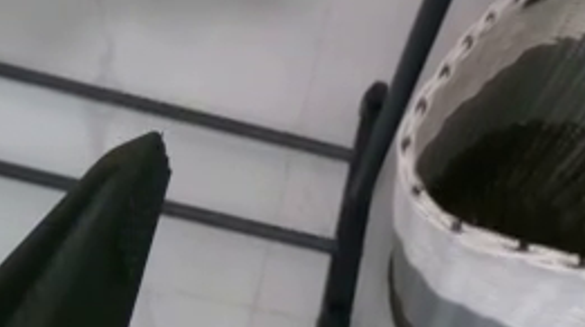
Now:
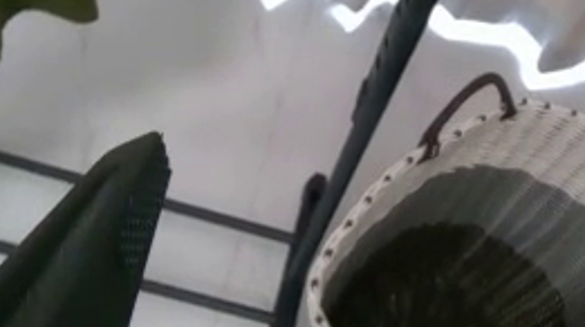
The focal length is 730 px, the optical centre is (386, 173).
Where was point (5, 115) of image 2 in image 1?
[11, 26]
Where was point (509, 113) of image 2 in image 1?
out of view
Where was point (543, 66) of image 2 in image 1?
out of view
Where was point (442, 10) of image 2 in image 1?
out of view
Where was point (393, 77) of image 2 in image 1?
out of view
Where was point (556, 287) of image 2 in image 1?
out of view
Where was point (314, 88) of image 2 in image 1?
out of view
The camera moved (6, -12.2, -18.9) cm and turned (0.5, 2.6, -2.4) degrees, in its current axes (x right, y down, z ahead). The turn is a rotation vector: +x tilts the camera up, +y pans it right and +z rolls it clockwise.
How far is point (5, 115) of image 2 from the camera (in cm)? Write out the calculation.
Match in image 1: (11, 26)
Lens distortion: small
With the camera's turn undone = (11, 26) rotated by (-0.5, -2.6, 2.4) degrees = (-25, 12)
Parallax in y = 12 - 115 = -103 px
Pixels from centre = 12 - 173 = -161 px
Depth = (focal length * move down - pixels from centre * move ahead) / parallax = (730 * (-12.2) - (-161) * (-18.9)) / (-103) = (-8906 - 3042.9) / (-103) = -11948.9 / (-103) = 116.0 cm
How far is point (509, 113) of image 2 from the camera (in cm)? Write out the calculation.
Match in image 1: out of view, so can't triangulate
Estimated depth ≈ 86.3 cm
